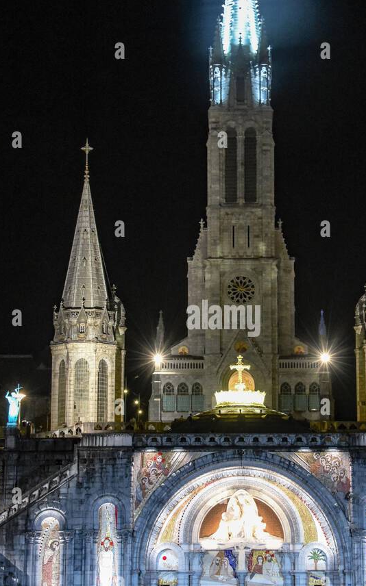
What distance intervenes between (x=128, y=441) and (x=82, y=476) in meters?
2.97

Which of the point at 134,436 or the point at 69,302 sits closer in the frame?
the point at 134,436

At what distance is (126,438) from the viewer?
2294 inches

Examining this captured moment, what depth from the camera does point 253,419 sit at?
2437 inches

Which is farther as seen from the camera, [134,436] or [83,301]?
[83,301]

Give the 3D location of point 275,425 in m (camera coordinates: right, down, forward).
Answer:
(5.11, 7.35, 61.69)

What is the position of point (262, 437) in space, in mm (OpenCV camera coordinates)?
(4167, 7571, 58138)

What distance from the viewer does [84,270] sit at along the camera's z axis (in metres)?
77.2

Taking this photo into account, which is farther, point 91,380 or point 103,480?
point 91,380

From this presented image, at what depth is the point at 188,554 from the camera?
5840 cm

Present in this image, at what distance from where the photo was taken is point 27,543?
56149 mm

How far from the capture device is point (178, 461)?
58233 mm

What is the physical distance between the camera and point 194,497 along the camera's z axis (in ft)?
194

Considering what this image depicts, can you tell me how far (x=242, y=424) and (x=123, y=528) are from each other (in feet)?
29.7

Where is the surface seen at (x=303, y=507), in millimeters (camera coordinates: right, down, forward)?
(6390, 11358, 58584)

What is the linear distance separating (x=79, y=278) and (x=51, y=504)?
76.5ft

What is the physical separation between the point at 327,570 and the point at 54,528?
14.3 metres

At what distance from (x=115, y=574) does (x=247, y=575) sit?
696cm

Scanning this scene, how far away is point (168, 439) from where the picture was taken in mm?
58464

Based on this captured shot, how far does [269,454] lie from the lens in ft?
190

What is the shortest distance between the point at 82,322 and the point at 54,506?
19946 millimetres
